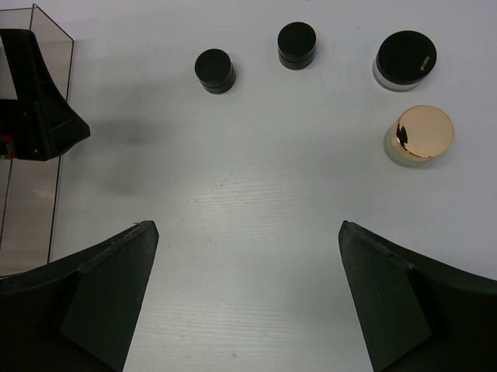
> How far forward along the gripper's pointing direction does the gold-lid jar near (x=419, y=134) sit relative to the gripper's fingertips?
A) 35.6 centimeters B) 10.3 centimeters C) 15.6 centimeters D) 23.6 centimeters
C
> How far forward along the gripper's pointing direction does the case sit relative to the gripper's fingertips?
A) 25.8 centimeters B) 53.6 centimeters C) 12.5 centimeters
A
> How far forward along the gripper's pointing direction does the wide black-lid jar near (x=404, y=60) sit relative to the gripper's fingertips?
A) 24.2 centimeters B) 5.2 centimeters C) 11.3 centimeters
A
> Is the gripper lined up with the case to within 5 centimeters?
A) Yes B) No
B
